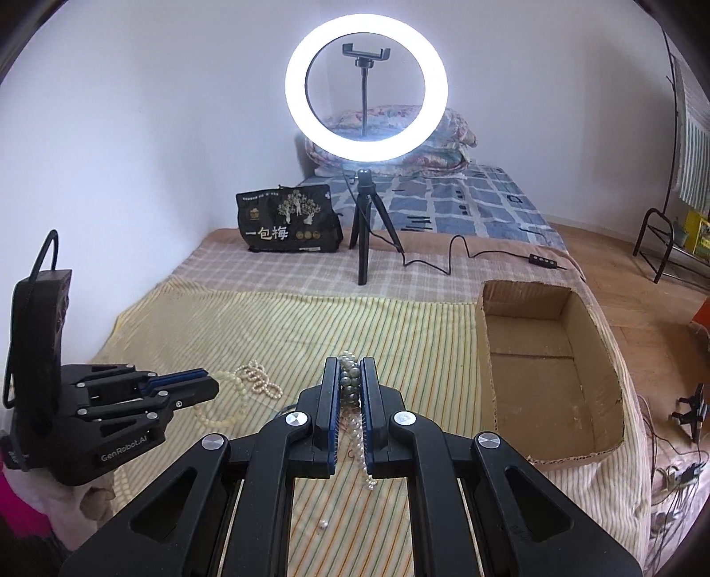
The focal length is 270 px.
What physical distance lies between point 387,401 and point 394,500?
205 millimetres

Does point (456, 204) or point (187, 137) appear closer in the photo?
point (187, 137)

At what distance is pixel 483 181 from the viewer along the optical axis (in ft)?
3.45

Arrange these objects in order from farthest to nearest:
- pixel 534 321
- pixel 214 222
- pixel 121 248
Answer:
1. pixel 214 222
2. pixel 121 248
3. pixel 534 321

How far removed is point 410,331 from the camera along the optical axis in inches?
15.06

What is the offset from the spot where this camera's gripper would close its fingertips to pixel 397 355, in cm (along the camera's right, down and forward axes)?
(6.3, 4.4, 22.2)

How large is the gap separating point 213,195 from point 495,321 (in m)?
0.79

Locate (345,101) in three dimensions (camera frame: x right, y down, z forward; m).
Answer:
(-0.024, -1.126, 1.307)

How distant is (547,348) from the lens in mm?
309

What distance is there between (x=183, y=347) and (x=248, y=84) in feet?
2.93

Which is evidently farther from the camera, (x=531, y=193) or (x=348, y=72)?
(x=531, y=193)

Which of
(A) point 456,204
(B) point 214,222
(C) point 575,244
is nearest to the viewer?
(B) point 214,222

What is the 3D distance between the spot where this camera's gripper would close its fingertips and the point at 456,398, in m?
0.22

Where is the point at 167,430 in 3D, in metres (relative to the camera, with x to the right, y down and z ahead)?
(-0.244, 0.182, 0.274)

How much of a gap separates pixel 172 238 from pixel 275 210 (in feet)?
0.98

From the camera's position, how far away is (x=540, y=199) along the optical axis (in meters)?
1.34

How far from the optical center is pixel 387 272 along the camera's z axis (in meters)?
0.51

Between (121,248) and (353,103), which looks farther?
(353,103)

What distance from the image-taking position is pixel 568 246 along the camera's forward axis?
114.5 cm

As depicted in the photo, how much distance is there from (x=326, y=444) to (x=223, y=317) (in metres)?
0.43

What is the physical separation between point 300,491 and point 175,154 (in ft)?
2.48

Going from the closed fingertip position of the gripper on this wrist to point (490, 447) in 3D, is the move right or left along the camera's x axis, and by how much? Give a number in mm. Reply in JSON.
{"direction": "right", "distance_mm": 36}

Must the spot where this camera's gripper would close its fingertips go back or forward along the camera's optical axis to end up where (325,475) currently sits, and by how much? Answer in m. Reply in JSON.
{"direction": "back", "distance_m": 0.064}

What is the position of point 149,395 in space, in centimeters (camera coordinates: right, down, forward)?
(-13.4, 6.7, 13.9)

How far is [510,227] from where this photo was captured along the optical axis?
65.0cm

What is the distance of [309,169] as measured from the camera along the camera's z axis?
1263mm

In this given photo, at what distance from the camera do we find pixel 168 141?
0.50m
